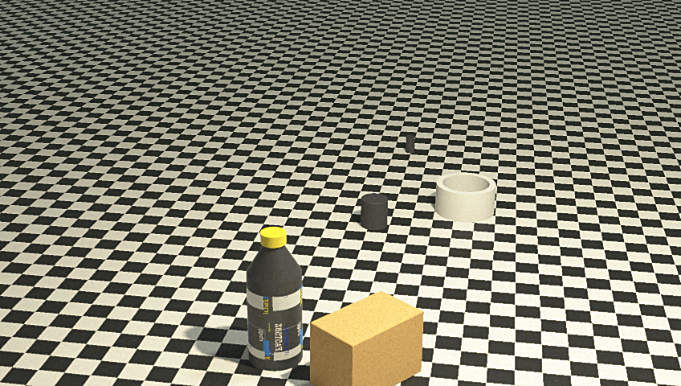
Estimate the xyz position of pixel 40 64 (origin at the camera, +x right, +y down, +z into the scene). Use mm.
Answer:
(-736, -314, 2458)

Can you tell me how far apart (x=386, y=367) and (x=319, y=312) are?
202mm

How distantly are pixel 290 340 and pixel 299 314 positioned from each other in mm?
32

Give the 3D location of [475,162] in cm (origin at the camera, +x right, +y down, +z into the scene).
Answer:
(24.8, -5.6, 184.8)

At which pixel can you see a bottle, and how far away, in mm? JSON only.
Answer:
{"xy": [275, 305], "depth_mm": 1157}

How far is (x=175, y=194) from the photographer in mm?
1697

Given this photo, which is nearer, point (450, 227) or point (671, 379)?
point (671, 379)

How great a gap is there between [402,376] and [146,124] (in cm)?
105.0

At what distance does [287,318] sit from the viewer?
116.9 centimetres

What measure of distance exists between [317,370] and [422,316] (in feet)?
0.448

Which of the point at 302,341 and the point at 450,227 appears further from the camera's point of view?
the point at 450,227

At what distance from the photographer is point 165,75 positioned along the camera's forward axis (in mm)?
2380

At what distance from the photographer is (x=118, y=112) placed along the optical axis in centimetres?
211.3

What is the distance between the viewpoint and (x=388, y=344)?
3.716 feet

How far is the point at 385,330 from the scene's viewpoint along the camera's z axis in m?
1.122

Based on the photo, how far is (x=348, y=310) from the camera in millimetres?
1161

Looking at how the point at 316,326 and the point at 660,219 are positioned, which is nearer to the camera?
the point at 316,326

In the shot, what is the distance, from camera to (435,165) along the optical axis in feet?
6.020
